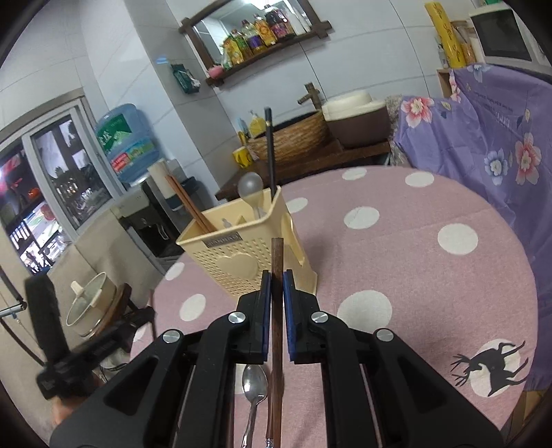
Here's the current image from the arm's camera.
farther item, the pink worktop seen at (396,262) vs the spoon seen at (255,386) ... The pink worktop.
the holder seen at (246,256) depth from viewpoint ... 24 cm.
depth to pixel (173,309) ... 40 cm.
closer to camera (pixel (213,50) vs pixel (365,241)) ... Pixel (365,241).
